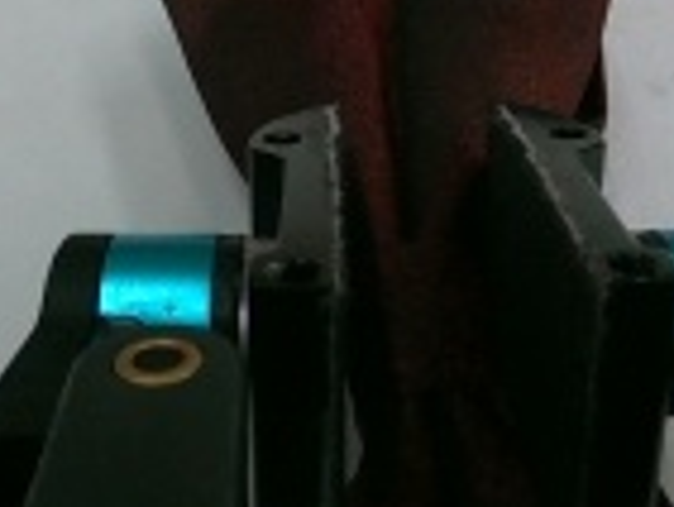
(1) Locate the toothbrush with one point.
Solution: The camera can't see the toothbrush from here.
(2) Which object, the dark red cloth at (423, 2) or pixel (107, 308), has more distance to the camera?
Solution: The dark red cloth at (423, 2).
